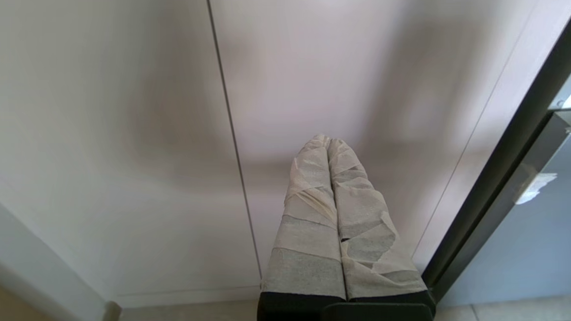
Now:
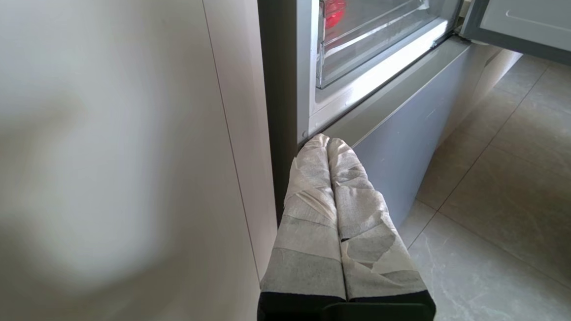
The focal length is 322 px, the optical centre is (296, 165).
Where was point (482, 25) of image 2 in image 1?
out of view
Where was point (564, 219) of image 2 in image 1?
out of view
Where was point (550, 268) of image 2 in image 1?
out of view
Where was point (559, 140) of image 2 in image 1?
out of view
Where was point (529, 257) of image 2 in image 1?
out of view
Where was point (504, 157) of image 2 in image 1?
out of view
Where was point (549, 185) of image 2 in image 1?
out of view
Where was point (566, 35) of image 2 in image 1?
out of view
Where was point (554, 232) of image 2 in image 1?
out of view
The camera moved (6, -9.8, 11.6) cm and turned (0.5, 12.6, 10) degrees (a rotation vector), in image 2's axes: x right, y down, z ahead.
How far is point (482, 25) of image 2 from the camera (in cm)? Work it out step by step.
Same point in image 1: out of view, so can't triangulate
Depth ≈ 70.7 cm
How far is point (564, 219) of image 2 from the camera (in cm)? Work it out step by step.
Same point in image 1: out of view, so can't triangulate
Depth ≈ 131.1 cm
